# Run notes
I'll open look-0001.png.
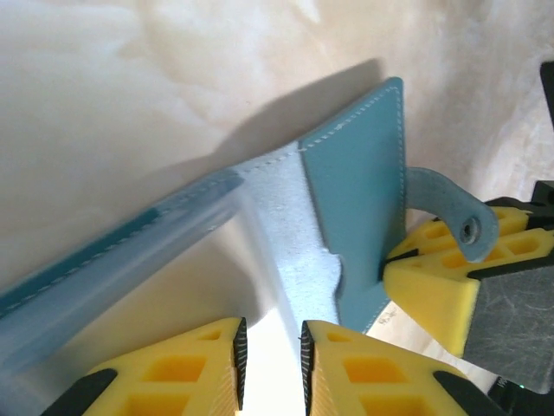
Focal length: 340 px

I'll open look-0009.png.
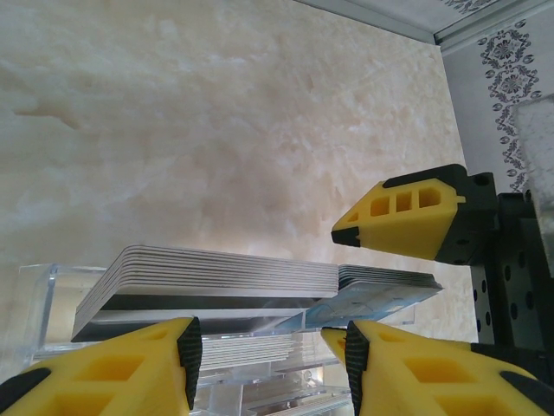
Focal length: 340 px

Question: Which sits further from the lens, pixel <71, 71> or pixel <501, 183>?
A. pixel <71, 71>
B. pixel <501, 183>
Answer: B. pixel <501, 183>

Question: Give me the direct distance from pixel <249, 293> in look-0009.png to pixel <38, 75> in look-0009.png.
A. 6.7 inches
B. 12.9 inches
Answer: A. 6.7 inches

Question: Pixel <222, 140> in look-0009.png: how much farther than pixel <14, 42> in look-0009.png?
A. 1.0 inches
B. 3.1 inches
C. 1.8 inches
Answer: B. 3.1 inches

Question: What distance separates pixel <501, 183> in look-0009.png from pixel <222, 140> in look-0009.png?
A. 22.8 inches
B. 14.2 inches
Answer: A. 22.8 inches

